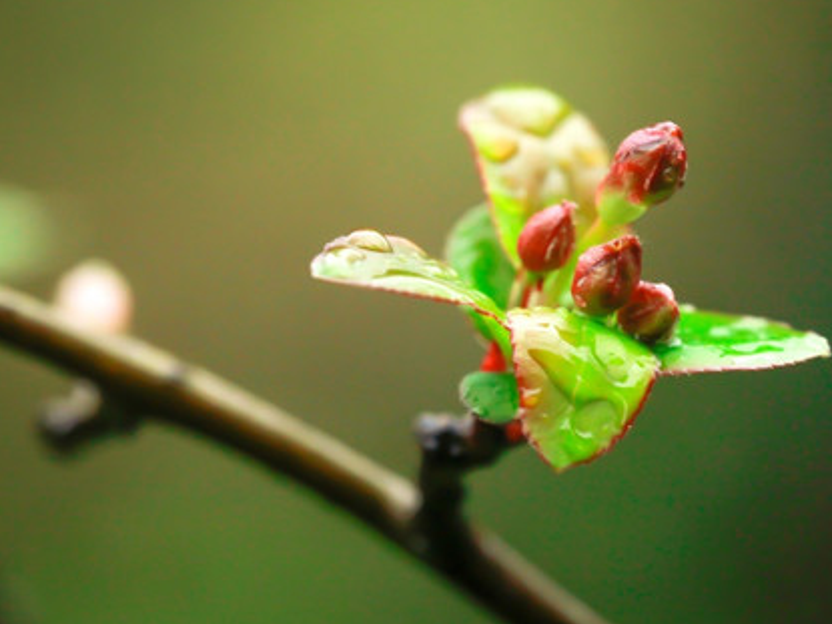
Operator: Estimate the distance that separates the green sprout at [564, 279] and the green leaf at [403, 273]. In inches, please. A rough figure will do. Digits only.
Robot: 1
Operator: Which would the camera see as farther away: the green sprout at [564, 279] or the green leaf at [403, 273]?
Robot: green sprout
